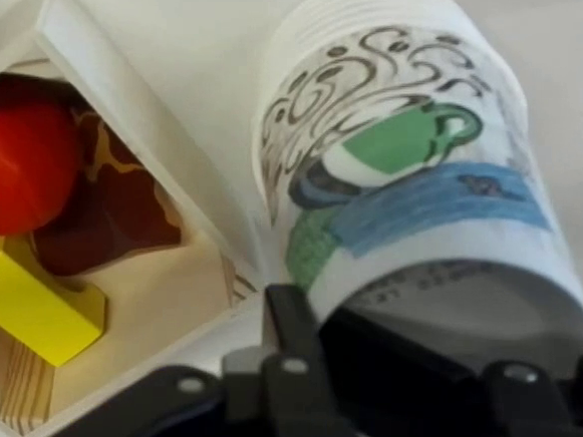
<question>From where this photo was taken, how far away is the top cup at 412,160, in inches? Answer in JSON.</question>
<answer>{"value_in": 7}</answer>
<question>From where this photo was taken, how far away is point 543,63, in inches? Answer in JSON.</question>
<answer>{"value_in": 13}</answer>
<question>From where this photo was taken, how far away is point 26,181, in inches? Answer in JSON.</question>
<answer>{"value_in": 10}</answer>
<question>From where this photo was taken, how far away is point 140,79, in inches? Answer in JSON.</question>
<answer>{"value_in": 11}</answer>
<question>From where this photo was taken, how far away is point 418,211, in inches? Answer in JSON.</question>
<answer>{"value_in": 6}</answer>
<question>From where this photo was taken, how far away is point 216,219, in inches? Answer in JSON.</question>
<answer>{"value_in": 11}</answer>
